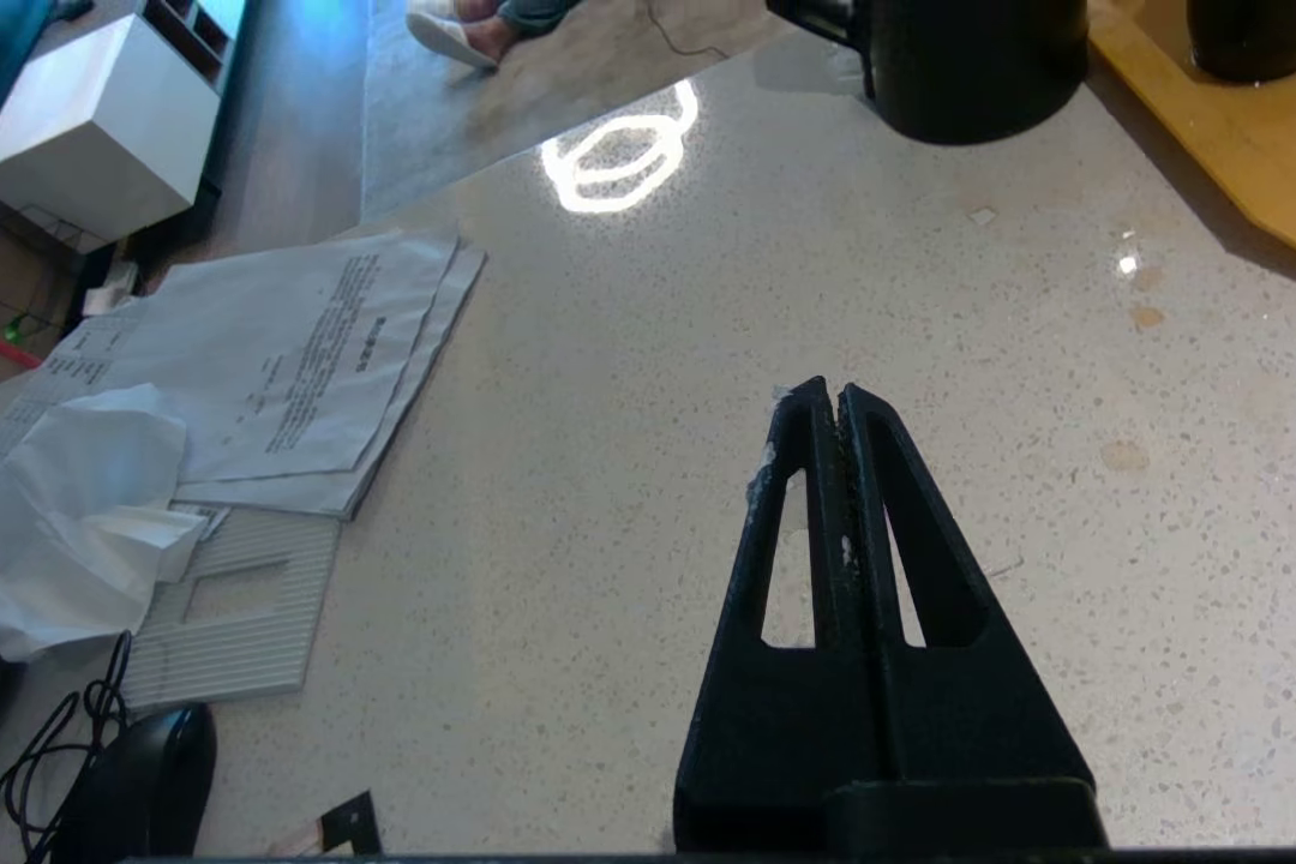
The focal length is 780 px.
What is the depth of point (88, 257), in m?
2.377
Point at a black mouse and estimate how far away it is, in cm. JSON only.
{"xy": [133, 808], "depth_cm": 37.9}
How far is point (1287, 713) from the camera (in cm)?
28.8
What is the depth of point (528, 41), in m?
2.433
